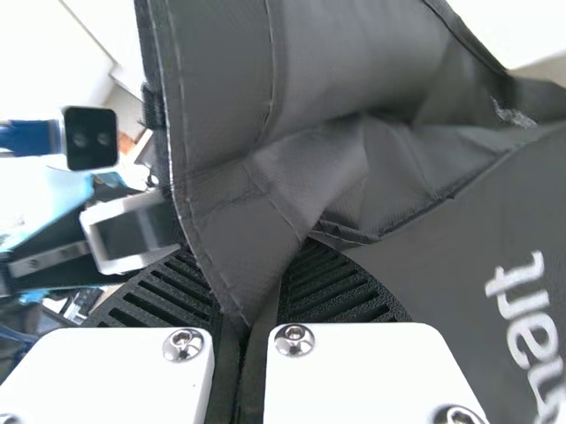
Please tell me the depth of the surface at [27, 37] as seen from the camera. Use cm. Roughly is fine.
219 centimeters
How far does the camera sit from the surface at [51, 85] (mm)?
2556 millimeters
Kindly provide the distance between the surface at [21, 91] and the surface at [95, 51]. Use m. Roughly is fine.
0.67 meters
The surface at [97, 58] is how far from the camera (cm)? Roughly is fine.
284 centimeters
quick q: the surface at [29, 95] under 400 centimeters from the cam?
yes
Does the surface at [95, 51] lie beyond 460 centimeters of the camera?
no
